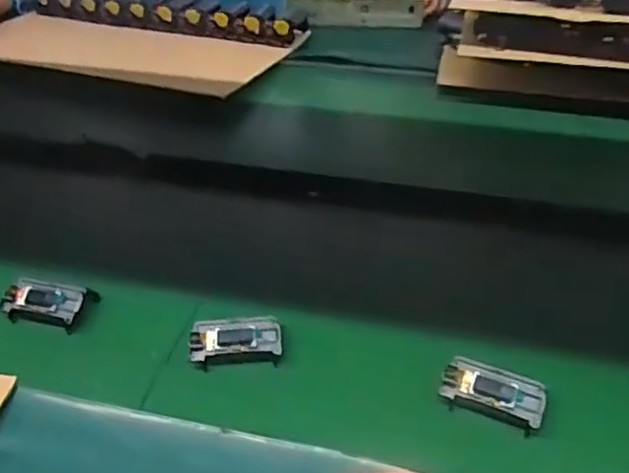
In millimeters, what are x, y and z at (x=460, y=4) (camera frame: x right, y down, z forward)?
(202, -321, 889)

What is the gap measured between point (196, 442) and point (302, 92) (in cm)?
60.1

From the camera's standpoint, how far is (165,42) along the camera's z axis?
102.1 cm

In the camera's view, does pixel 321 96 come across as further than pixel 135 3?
No

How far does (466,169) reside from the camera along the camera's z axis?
845 millimetres

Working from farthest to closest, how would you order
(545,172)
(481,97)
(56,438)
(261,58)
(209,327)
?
(261,58) → (481,97) → (545,172) → (209,327) → (56,438)

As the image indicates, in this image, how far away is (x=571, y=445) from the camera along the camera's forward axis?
53.8 centimetres

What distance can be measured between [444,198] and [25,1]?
0.95 meters

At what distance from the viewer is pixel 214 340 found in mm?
503

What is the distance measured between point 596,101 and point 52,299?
713mm

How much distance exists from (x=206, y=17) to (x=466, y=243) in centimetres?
64.0

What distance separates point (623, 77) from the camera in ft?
2.74

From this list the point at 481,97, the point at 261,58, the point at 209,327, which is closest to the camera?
the point at 209,327

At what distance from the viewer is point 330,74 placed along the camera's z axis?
0.93 m

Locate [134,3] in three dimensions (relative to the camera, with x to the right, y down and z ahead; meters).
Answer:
(-0.303, -0.391, 1.080)

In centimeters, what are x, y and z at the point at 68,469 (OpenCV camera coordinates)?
(-16.5, 15.6, 43.0)

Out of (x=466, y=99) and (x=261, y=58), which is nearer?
(x=466, y=99)

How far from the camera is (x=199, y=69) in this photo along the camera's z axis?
945 millimetres

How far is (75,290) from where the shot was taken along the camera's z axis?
54.6 cm

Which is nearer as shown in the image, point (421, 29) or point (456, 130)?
point (456, 130)

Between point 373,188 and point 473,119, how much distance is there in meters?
0.28

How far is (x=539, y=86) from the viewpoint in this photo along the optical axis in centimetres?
87.6

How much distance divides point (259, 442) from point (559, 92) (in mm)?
661
